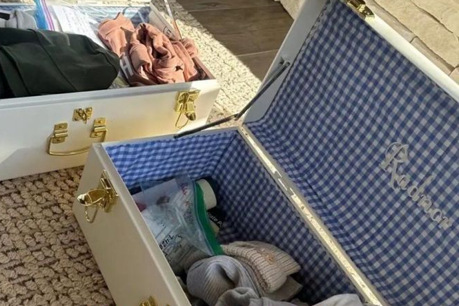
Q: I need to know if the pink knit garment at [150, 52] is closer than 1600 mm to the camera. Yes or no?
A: yes
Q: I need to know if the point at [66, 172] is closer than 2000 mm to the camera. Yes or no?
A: yes
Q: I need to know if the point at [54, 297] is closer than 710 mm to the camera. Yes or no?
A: no
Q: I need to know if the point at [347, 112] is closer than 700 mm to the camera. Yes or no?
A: no
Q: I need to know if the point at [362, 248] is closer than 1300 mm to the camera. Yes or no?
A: yes
